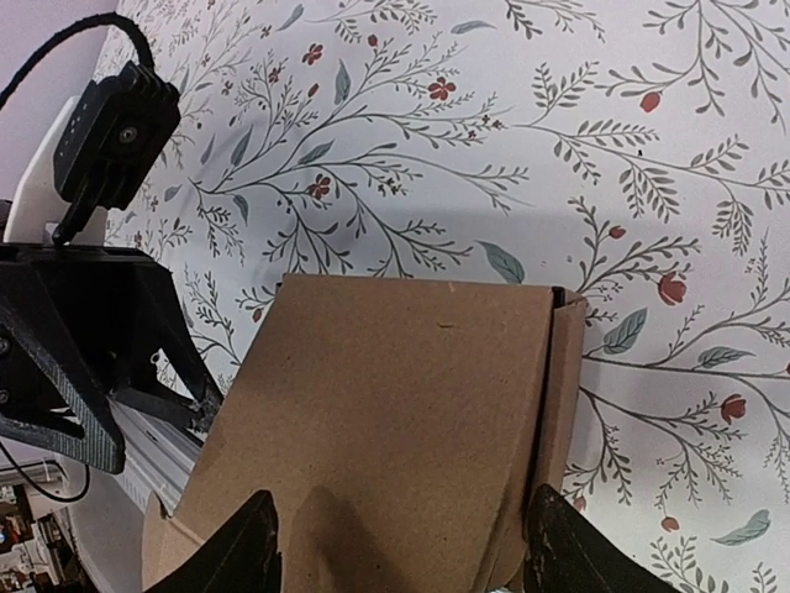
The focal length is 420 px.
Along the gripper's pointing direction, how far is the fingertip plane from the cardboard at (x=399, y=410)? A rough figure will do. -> 25 millimetres
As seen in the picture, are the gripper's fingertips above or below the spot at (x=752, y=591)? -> Above
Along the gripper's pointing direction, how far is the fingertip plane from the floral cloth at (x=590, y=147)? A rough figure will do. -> 108 millimetres
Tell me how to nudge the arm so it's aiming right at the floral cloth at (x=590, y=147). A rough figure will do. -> Right 82 millimetres, up 77 millimetres
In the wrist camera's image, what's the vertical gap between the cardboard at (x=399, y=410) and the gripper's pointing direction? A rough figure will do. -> Up 12 millimetres
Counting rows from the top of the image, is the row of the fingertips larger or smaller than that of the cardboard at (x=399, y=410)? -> Larger
